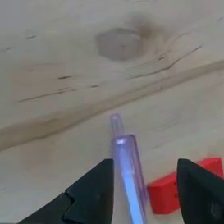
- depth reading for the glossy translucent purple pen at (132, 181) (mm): 143
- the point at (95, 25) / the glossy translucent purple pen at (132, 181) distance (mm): 82
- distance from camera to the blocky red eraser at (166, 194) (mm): 151
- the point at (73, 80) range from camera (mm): 133
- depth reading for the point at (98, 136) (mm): 140
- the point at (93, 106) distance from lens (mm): 137
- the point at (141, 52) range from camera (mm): 142
